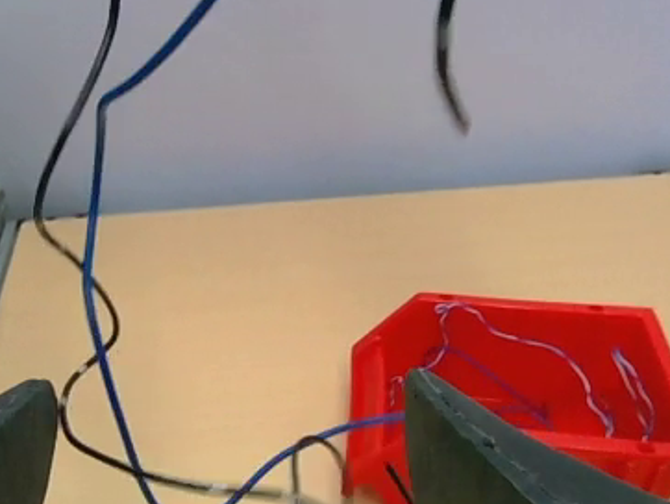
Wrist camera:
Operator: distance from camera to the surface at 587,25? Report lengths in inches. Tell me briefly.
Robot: 28.5 in from the camera.
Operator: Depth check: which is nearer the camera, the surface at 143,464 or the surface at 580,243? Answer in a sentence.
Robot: The surface at 143,464 is nearer the lens.
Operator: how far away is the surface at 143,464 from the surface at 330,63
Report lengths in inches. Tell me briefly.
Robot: About 16.3 in, straight-line.
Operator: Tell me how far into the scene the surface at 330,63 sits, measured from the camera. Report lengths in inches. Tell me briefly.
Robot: Close to 27.2 in.
